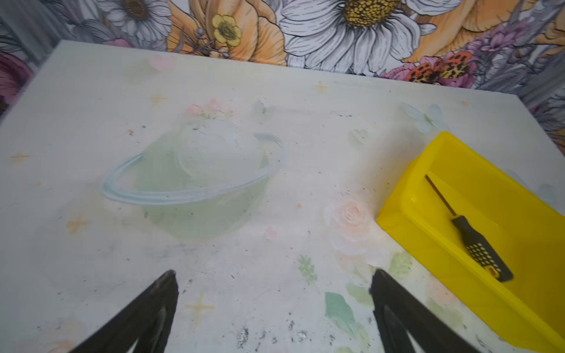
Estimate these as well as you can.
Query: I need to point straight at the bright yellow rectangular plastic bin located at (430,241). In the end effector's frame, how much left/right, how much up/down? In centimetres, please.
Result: Right 20.2 centimeters, down 10.4 centimeters
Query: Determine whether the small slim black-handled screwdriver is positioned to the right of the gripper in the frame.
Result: Yes
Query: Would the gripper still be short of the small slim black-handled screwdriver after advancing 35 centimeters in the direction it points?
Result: No
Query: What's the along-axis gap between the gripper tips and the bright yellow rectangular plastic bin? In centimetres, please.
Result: 12.6 centimeters
